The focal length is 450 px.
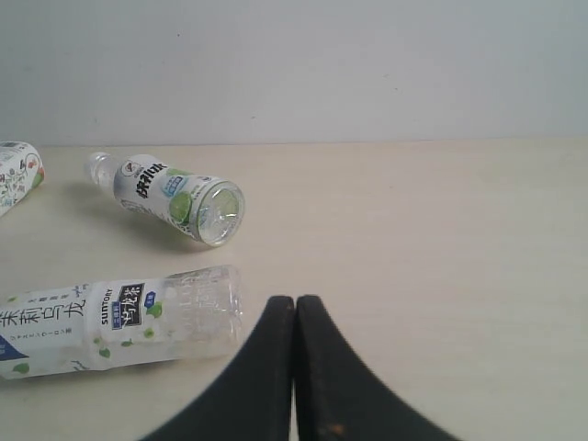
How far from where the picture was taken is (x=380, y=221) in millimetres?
501

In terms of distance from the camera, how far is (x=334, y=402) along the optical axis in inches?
2.77

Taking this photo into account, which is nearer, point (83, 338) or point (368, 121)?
point (83, 338)

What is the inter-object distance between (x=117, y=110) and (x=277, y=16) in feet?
0.936

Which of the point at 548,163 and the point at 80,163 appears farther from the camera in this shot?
the point at 80,163

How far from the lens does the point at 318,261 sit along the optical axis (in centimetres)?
44.7

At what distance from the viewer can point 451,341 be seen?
13.99 inches

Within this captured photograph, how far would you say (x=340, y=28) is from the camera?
59.9 cm

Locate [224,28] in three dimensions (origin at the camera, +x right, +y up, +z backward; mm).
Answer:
(-91, 234, -611)

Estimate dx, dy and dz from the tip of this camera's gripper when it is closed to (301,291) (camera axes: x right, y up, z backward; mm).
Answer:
(9, -48, -290)

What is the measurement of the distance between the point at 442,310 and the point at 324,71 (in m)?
0.380

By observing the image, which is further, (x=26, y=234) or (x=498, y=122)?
(x=498, y=122)

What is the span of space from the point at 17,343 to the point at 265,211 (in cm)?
28.2

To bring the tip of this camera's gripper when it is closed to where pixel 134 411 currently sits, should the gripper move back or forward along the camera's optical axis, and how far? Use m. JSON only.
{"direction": "forward", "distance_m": 0.197}

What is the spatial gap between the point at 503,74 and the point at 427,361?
441mm

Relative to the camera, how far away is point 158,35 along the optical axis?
2.048 feet

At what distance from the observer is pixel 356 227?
19.41 inches

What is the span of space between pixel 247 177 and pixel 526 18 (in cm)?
40.8

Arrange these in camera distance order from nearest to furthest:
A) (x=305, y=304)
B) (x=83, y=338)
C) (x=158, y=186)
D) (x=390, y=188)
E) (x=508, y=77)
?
1. (x=305, y=304)
2. (x=83, y=338)
3. (x=158, y=186)
4. (x=390, y=188)
5. (x=508, y=77)

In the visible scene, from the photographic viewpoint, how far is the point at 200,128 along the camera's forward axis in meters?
0.699

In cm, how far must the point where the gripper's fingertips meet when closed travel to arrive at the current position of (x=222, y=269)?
23.0

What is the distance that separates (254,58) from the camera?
0.631 m

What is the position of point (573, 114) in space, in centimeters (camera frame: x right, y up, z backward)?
(39.4, 12.5, -64.1)

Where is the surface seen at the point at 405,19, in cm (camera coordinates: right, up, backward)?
(14.5, 23.6, -58.7)

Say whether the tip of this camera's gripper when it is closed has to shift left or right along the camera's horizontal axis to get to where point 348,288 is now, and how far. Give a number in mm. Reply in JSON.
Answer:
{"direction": "right", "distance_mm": 51}

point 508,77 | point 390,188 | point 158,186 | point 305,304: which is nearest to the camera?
point 305,304

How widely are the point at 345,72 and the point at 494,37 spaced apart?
0.636 ft
